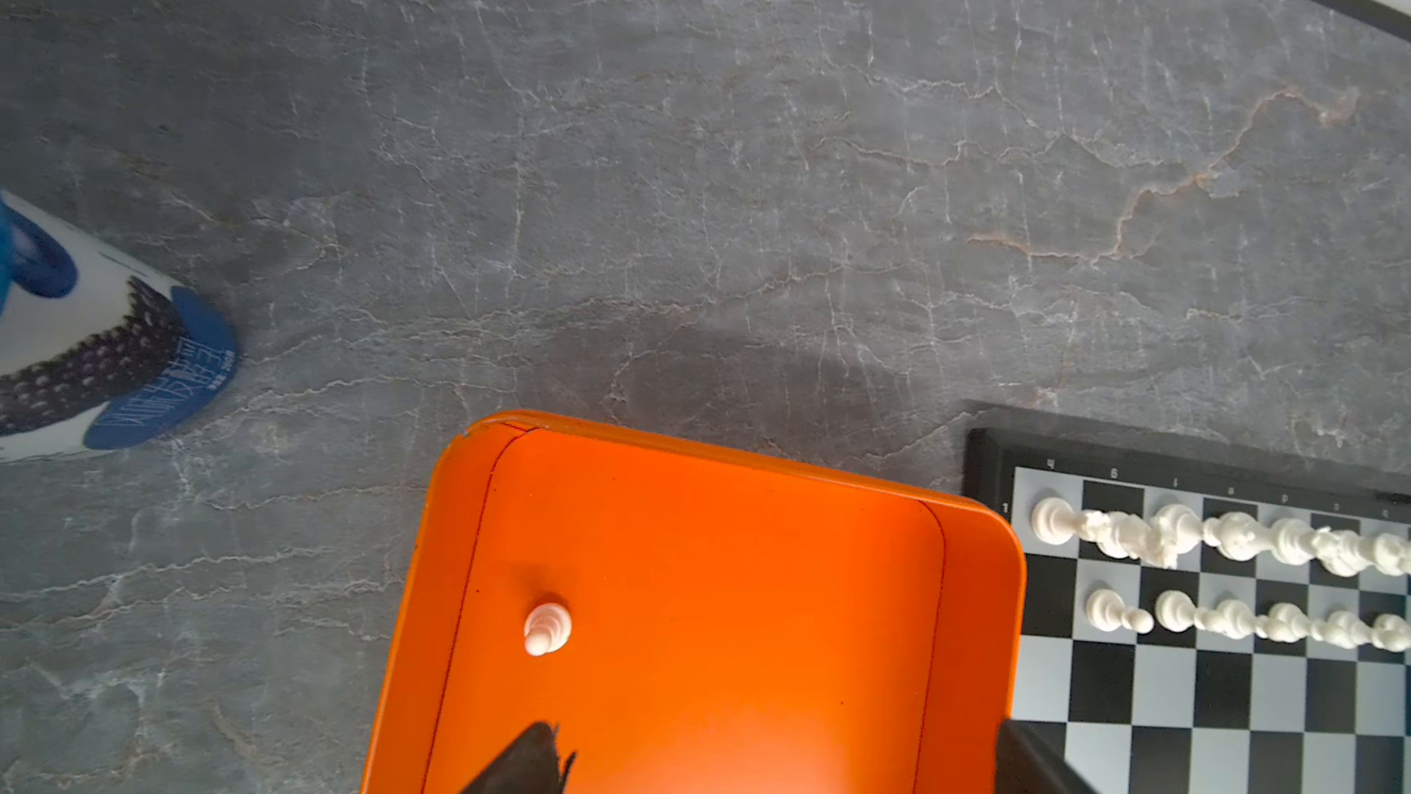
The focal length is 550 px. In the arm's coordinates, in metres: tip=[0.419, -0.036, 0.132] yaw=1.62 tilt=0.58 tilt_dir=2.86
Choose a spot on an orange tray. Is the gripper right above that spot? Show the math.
Orange tray: at (777, 682)
Where the gripper would land: (709, 602)
Gap right in the image ≈ 0.027 m
Gap up in the image ≈ -0.030 m
Image right, in the arm's axes = (cos(yaw), sin(yaw)) = (cos(1.62), sin(1.62)) = (-0.049, 0.999)
Image up, in the arm's axes = (-sin(yaw), cos(yaw)) = (-0.999, -0.049)
Move = gap right × image right + gap up × image up = 0.027 × (-0.049, 0.999) + (-0.030) × (-0.999, -0.049) = (0.029, 0.028) m
Target = tip + move = (0.419, -0.036) + (0.029, 0.028) = (0.448, -0.008) m
Length of the move = √(0.029² + 0.028²) = 0.040 m
Lined up (within 0.02 m)? 0.040 ≥ 0.02, so no
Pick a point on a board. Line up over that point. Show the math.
Board: at (1279, 758)
Where the gripper would land: (709, 602)
Gap right in the image ≈ 0.257 m
Gap up in the image ≈ -0.075 m
Image right, in the arm's axes = (cos(yaw), sin(yaw)) = (cos(1.62), sin(1.62)) = (-0.049, 0.999)
Image up, in the arm's axes = (-sin(yaw), cos(yaw)) = (-0.999, -0.049)
Move = gap right × image right + gap up × image up = 0.257 × (-0.049, 0.999) + (-0.075) × (-0.999, -0.049) = (0.062, 0.260) m
Target = tip + move = (0.419, -0.036) + (0.062, 0.260) = (0.481, 0.224) m
Length of the move = √(0.062² + 0.260²) = 0.267 m
Lined up already (within 0.02 m)? 0.267 ≥ 0.02, so no
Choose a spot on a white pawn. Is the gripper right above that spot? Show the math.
White pawn: at (1109, 614)
Where the gripper would land: (709, 602)
Gap right in the image ≈ 0.162 m
Gap up in the image ≈ -0.009 m
Image right, in the arm's axes = (cos(yaw), sin(yaw)) = (cos(1.62), sin(1.62)) = (-0.049, 0.999)
Image up, in the arm's axes = (-sin(yaw), cos(yaw)) = (-0.999, -0.049)
Move = gap right × image right + gap up × image up = 0.162 × (-0.049, 0.999) + (-0.009) × (-0.999, -0.049) = (0.001, 0.162) m
Target = tip + move = (0.419, -0.036) + (0.001, 0.162) = (0.420, 0.126) m
Length of the move = √(0.001² + 0.162²) = 0.162 m
Lined up (within 0.02 m)? 0.162 ≥ 0.02, so no
